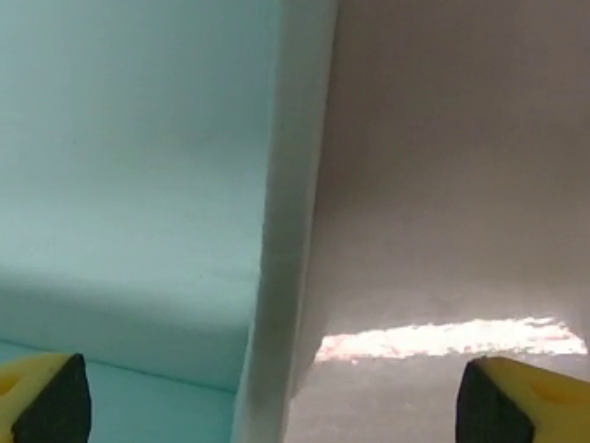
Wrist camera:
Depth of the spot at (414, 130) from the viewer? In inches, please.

Roughly 5.0 inches.

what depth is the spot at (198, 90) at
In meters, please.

Roughly 0.130 meters.

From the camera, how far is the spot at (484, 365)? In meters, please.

Roughly 0.091 meters.

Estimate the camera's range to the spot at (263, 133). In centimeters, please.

Roughly 13.1 centimeters.

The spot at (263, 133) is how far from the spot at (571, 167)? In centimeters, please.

Roughly 5.6 centimeters.

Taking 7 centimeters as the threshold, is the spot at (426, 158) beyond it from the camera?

Yes.

